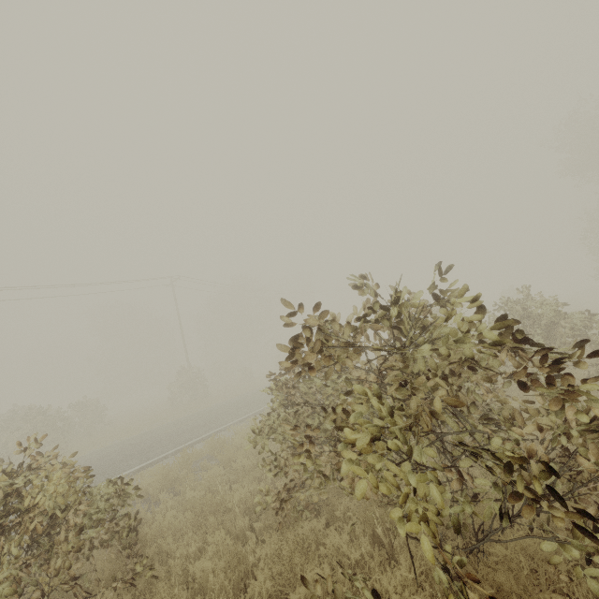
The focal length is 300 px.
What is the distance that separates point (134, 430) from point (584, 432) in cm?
2268

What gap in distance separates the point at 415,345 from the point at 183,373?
26.6 m

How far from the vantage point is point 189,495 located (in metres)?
6.96

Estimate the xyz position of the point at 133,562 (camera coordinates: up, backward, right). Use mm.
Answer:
(-4405, -5008, -2778)

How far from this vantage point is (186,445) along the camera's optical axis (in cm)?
1212

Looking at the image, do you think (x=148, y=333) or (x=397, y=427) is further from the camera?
(x=148, y=333)

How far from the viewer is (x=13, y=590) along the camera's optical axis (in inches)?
125

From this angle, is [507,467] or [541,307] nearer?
[507,467]

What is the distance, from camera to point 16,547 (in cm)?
363

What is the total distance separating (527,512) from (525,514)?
2cm

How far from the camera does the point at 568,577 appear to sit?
2.94m

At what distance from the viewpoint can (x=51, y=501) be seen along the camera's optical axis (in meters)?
3.72

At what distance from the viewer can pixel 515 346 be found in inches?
123

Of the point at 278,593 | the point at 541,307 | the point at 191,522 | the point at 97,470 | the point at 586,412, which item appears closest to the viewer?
the point at 586,412

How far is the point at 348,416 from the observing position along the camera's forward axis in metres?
3.48

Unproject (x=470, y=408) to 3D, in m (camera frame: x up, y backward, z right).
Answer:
(-1.36, -3.72, 2.12)

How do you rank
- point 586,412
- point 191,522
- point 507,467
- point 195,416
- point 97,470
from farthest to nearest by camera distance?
point 195,416, point 97,470, point 191,522, point 586,412, point 507,467

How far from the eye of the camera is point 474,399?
3.74m
